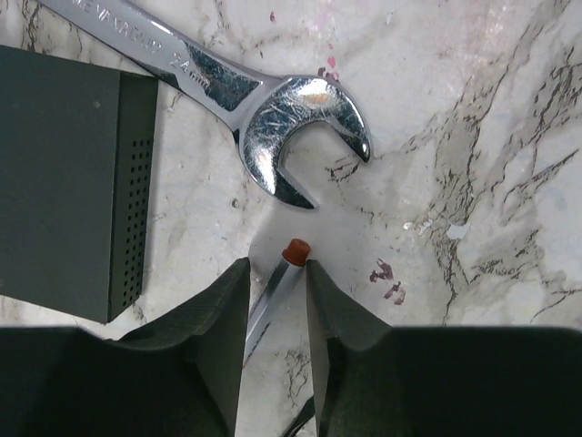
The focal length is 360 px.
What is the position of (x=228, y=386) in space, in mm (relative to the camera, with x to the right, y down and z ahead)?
(-18, 45, 97)

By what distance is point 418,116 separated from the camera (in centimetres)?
13.0

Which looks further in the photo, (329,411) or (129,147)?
(129,147)

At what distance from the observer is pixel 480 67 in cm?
12.3

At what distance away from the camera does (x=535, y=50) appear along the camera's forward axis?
0.119 m

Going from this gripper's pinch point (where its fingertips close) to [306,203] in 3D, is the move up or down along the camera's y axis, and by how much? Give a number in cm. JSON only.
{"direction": "up", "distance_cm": 2.6}

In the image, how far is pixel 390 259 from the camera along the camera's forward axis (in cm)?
14.6

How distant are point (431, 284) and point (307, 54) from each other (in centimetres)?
10.3

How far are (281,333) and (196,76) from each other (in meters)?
0.115

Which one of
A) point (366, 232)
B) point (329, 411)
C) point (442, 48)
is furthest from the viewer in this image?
point (366, 232)

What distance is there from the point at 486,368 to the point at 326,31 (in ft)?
0.412

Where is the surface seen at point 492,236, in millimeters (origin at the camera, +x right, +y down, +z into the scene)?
(77, 5, 138)

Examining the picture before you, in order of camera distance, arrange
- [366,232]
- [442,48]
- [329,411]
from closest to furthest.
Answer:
[329,411] → [442,48] → [366,232]

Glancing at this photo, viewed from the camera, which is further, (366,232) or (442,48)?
(366,232)

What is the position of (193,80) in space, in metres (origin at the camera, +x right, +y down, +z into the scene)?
(-0.039, -0.055, 0.136)

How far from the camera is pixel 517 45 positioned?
0.392 ft

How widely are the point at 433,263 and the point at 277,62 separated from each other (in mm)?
99

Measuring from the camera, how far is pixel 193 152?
14.7 centimetres

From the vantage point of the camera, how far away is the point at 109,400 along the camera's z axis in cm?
4.2

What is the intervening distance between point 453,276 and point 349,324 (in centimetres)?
8.2

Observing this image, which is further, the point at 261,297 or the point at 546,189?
the point at 261,297

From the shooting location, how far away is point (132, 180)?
14.0cm

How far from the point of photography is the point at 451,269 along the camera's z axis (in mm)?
144

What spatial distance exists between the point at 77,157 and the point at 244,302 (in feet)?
0.262

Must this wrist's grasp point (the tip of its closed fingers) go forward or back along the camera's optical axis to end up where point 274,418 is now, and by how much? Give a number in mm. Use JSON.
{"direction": "forward", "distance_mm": 28}

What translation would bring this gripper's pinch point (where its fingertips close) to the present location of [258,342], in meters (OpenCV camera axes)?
(-0.010, 0.037, 0.017)

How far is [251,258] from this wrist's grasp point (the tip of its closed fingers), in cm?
1.4
